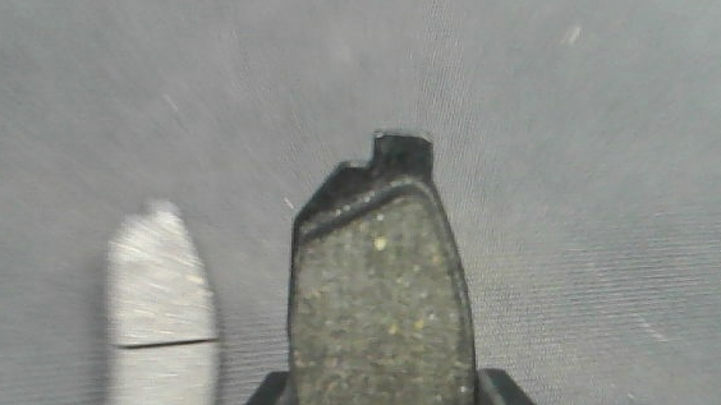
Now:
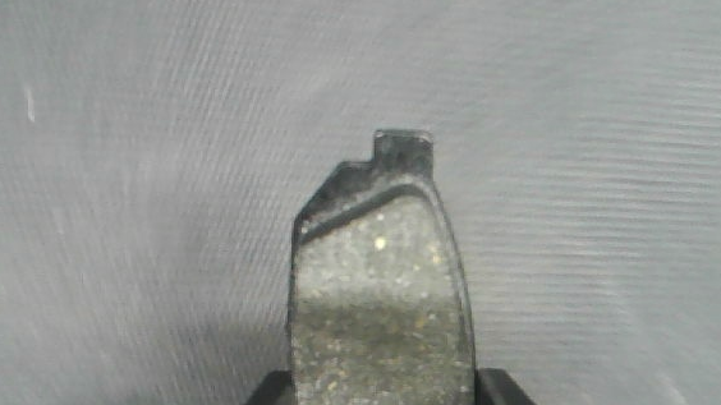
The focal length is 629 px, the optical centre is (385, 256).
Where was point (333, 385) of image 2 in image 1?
moved
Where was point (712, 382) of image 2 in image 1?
[665, 317]
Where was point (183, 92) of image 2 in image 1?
hidden
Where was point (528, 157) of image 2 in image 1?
[528, 210]
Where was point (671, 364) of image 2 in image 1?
[638, 309]
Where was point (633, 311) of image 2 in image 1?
[607, 282]
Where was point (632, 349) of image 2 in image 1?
[612, 303]
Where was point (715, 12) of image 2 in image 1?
[603, 126]
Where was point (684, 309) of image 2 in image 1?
[635, 278]
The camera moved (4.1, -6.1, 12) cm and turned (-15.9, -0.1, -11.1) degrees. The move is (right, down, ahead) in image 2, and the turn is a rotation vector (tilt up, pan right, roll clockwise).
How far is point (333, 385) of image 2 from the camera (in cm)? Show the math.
In image 1: it moved, so can't triangulate
Depth ≈ 10.9 cm
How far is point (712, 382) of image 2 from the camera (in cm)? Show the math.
In image 1: (665, 317)
Lens distortion: small
With the camera's turn undone = (665, 317) rotated by (15.9, 0.1, 11.1) degrees = (666, 196)
Shift in y = 196 − 382 = -186 px
Pixels from centre = 196 − 256 = -60 px
Depth = (focal length × move down − pixels from centre × move ahead) / shift = (629 × (-6.1) − (-60) × 12) / (-186) = (-3836.9 − (-720)) / (-186) = -3116.9 / (-186) = 16.8 cm
